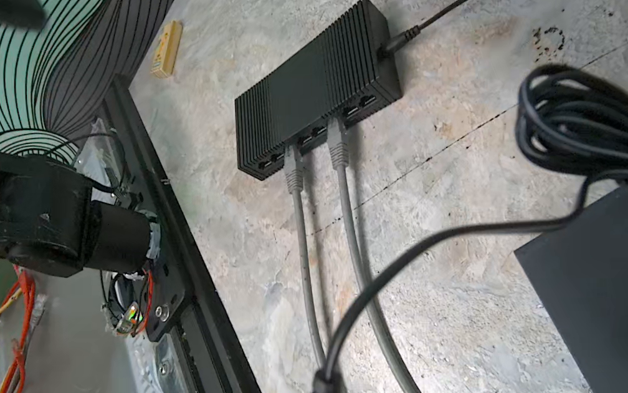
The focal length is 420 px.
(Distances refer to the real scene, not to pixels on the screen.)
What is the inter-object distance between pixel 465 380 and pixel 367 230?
4.20 inches

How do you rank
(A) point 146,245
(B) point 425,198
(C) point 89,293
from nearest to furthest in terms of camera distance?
(B) point 425,198
(A) point 146,245
(C) point 89,293

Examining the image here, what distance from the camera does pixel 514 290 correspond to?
8.28 inches

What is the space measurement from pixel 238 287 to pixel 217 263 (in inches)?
1.50

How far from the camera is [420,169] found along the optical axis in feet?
0.877

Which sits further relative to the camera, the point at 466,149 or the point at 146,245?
the point at 146,245

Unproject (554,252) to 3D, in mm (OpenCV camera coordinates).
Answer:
(107, 24, 181)

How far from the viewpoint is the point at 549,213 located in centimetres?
21.1

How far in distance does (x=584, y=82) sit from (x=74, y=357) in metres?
0.596

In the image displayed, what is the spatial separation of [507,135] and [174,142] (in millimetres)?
368

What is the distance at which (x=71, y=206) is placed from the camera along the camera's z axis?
1.214ft

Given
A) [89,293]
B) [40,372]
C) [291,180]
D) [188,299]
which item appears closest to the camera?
[291,180]

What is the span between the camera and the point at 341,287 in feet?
0.925

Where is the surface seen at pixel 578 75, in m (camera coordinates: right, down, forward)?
(0.060, -0.025, 0.097)

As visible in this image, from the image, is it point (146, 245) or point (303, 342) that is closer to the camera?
point (303, 342)

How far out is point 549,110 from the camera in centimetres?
9.8

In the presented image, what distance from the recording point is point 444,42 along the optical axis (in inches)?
11.12

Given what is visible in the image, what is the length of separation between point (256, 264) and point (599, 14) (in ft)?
0.883

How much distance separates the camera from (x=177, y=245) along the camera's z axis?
421 mm

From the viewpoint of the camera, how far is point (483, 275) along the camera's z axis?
0.730 feet

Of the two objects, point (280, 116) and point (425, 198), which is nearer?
point (425, 198)

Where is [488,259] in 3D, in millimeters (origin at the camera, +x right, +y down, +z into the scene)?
(95, 33, 223)

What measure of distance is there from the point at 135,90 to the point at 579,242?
0.573 metres
